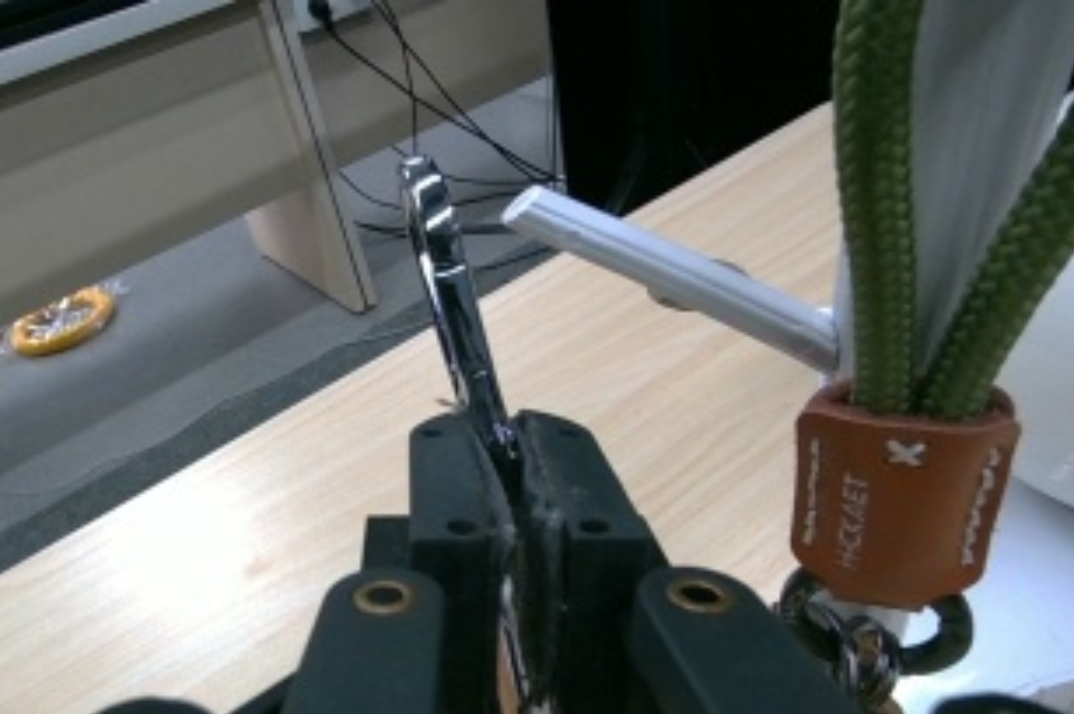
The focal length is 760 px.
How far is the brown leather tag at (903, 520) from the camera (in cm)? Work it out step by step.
Real size ≈ 2.5 cm
Opposite edges: (899, 606), (908, 418)
Apparent size = √((908 - 899)² + (606 - 418)²) = 188 px
Depth = focal length · real size / apparent size = 760 · 2.5 / 188 = 10.1 cm
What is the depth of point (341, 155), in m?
1.572
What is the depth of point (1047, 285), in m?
0.081
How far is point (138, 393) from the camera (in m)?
1.695
